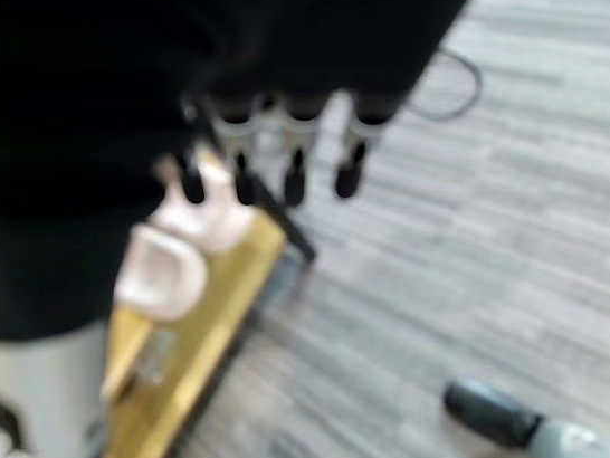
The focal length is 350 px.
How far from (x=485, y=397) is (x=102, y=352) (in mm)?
561

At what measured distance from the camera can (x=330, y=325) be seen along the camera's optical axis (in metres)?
0.622

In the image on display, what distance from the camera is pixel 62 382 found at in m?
0.096

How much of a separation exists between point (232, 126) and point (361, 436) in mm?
568

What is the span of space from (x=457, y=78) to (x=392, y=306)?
475 mm

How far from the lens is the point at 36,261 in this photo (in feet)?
0.226

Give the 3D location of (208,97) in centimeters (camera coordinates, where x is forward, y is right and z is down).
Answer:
(9.9, -2.7, -3.6)

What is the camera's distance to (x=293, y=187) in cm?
15.7

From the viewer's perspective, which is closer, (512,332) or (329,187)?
(512,332)

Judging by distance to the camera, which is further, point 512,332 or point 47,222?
point 512,332

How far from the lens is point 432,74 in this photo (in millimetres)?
776

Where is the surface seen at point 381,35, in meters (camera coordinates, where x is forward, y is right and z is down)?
(0.077, 0.015, -0.039)

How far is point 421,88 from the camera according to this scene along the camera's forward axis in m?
0.770

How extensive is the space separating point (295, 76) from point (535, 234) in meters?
0.625

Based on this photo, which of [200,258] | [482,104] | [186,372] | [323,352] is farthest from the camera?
[482,104]

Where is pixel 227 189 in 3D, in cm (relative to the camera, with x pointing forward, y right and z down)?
(37.2, -8.2, -4.2)

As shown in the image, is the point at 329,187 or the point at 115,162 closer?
the point at 115,162

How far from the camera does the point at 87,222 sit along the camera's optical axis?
0.068 m

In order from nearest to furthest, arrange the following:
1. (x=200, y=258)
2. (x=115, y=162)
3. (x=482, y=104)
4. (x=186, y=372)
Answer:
(x=115, y=162)
(x=200, y=258)
(x=186, y=372)
(x=482, y=104)

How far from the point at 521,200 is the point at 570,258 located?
0.378 ft

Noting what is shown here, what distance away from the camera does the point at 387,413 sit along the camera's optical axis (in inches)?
21.62

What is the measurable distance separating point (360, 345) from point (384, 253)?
171 millimetres

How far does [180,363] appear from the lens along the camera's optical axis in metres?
0.545
